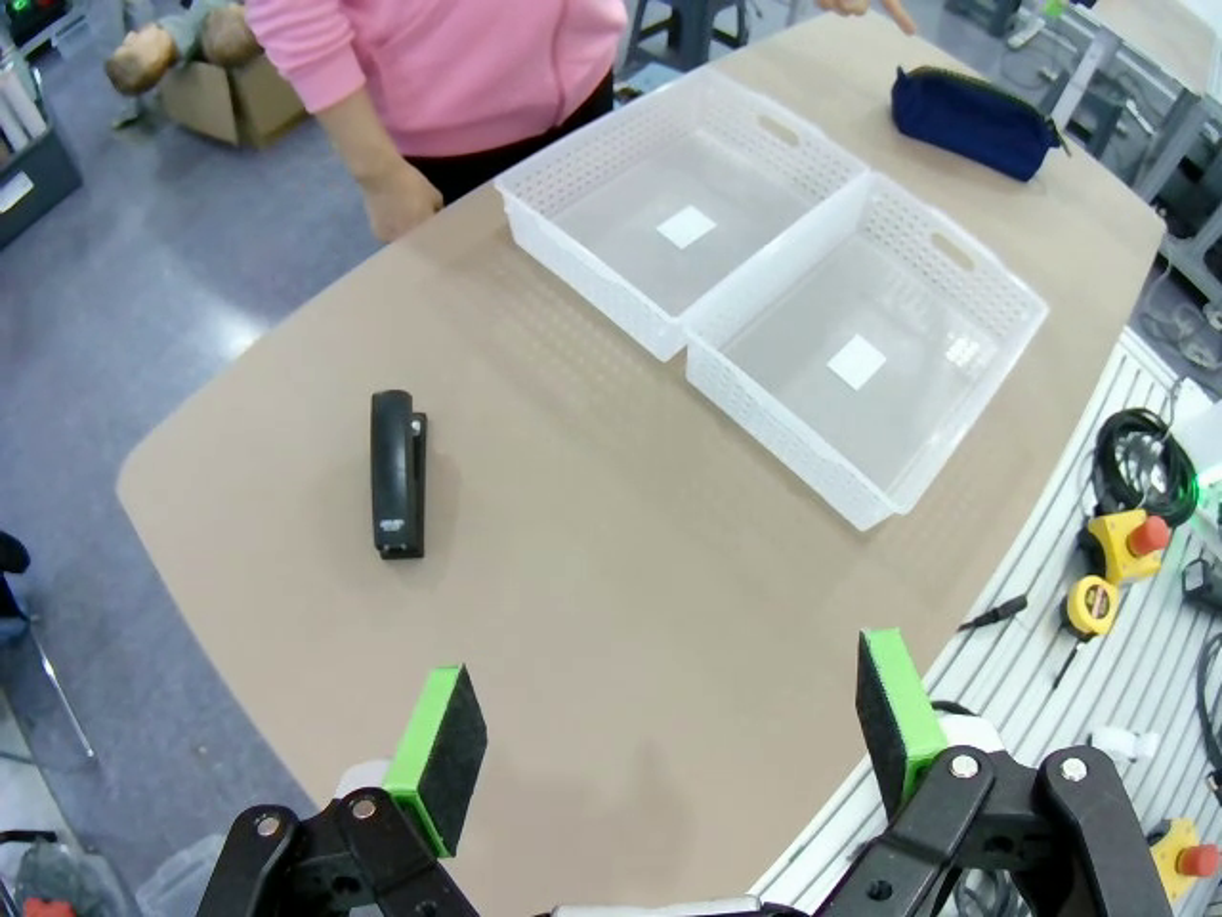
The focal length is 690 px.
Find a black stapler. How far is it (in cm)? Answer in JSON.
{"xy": [396, 428], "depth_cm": 47.8}
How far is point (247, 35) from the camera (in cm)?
154.9
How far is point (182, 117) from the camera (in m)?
1.864
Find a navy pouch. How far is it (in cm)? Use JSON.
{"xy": [948, 109], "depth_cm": 69.6}
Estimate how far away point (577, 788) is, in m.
0.436
